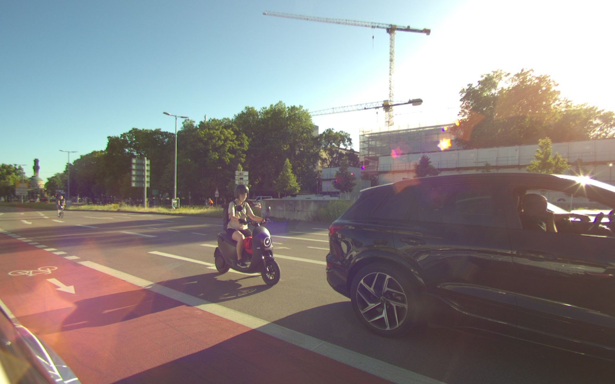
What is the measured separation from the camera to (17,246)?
32.9 feet

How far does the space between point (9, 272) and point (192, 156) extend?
69.8 meters

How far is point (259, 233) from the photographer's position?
17.2 ft

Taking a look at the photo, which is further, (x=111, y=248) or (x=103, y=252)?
(x=111, y=248)

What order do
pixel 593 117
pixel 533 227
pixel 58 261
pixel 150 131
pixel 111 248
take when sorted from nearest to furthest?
pixel 533 227 < pixel 58 261 < pixel 111 248 < pixel 593 117 < pixel 150 131

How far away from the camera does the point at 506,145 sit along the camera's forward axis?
1709 inches

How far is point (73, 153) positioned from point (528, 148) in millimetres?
64191

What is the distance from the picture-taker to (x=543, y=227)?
2.63 m

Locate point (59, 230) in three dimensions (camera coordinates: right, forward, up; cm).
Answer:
(-1171, 1503, -177)

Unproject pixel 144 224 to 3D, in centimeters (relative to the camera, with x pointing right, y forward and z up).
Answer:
(-909, 1784, -176)

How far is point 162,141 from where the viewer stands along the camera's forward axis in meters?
75.2

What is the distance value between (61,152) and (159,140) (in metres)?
28.1

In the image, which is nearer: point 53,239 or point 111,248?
point 111,248

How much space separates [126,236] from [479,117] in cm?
5496

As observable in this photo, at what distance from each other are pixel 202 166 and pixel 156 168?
741 inches

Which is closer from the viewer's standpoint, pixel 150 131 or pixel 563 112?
pixel 563 112

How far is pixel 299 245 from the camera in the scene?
9.64 metres

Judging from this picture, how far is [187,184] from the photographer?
6671 centimetres

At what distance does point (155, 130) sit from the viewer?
75874 mm

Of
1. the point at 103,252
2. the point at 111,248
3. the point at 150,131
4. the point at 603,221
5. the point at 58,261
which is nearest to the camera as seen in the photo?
the point at 603,221

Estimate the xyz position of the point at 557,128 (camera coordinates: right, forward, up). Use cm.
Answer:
(3504, 4621, 870)

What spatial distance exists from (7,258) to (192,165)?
5258cm

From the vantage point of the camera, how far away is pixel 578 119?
155ft
